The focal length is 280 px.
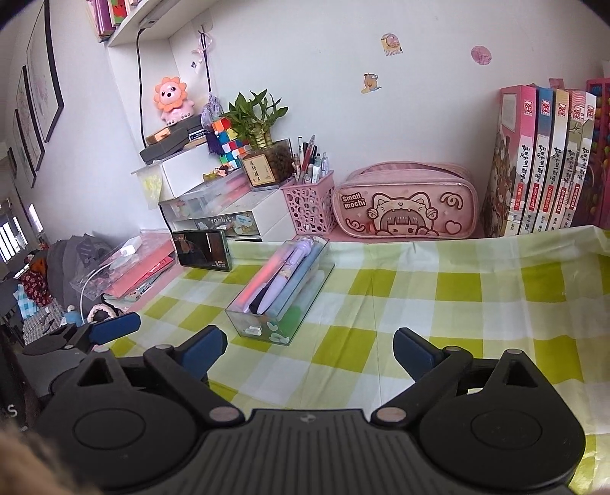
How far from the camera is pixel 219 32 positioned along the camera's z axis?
0.41 meters

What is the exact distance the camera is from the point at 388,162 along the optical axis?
43.3cm

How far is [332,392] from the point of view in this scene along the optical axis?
24.1cm

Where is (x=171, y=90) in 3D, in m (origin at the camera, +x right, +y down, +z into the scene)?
(-0.273, -0.351, 0.443)

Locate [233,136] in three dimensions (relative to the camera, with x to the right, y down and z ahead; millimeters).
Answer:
(-140, -246, 492)

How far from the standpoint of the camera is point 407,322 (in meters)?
0.29

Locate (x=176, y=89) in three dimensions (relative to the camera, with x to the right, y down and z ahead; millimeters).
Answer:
(-263, -352, 447)

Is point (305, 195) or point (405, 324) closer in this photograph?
point (405, 324)

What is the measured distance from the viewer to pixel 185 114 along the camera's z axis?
479 millimetres

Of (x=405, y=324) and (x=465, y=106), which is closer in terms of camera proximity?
(x=405, y=324)

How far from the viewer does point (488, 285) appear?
29.2 centimetres

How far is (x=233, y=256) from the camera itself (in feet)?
1.64

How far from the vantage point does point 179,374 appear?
7.1cm

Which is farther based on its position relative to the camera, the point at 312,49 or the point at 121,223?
the point at 121,223

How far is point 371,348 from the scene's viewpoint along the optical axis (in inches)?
10.75

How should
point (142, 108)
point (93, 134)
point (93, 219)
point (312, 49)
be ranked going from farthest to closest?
1. point (93, 219)
2. point (93, 134)
3. point (142, 108)
4. point (312, 49)

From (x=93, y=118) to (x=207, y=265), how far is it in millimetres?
756

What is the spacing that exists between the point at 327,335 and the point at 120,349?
33.3 cm

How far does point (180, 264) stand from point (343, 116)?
449 millimetres

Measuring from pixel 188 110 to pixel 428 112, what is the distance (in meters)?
0.46

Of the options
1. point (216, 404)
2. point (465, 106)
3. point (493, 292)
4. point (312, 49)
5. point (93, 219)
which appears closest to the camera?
point (216, 404)

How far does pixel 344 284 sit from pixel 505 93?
13.93 inches

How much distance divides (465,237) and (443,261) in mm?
75
